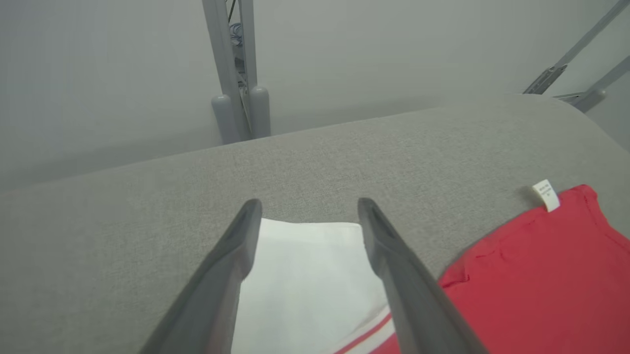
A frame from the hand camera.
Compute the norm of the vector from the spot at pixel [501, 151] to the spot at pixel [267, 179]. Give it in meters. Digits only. 0.313
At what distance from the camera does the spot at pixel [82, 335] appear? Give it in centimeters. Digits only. 14.2
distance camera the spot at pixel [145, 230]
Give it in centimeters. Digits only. 18.4
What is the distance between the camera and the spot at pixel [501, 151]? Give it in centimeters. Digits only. 32.1
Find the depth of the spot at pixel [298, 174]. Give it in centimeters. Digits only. 23.9
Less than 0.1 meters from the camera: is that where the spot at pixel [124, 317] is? Nope.
